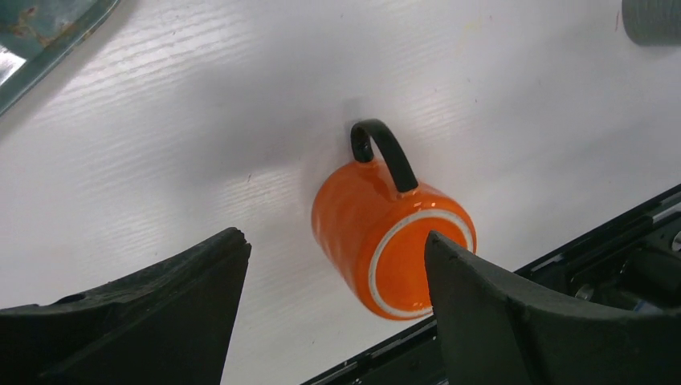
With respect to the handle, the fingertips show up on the left side of the frame.
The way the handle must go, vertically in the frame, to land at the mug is down.
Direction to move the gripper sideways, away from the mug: left.
